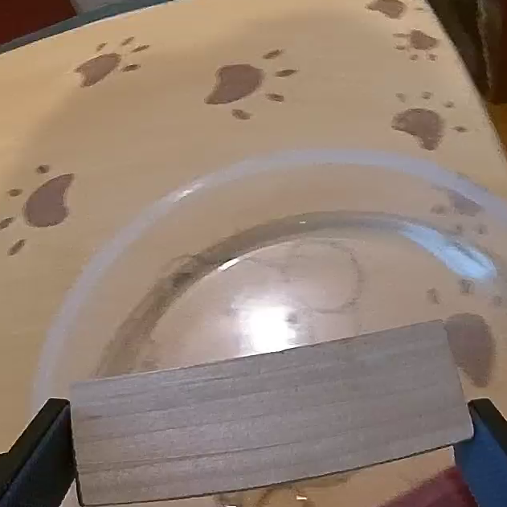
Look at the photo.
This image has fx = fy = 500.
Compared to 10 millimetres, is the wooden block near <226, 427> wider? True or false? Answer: true
